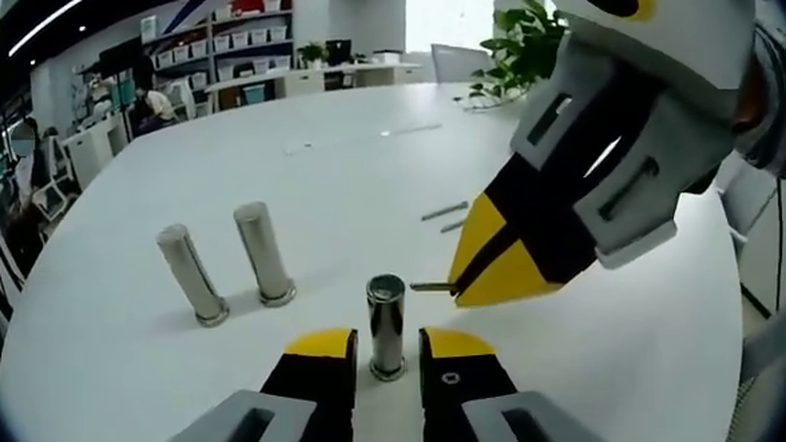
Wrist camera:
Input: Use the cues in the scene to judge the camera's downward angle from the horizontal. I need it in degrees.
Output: 34
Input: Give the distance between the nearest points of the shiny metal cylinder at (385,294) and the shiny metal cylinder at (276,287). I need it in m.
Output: 0.070
